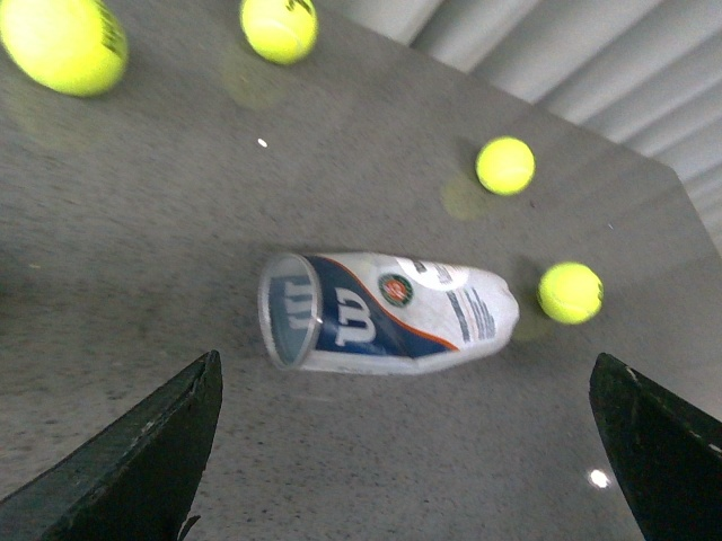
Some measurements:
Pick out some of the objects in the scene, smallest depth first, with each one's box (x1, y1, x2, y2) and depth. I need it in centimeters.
- yellow tennis ball: [0, 0, 127, 97]; 26.9 cm
- yellow tennis ball: [240, 0, 318, 64]; 39.4 cm
- yellow tennis ball: [538, 261, 604, 325]; 46.8 cm
- yellow tennis ball: [476, 136, 535, 195]; 51.0 cm

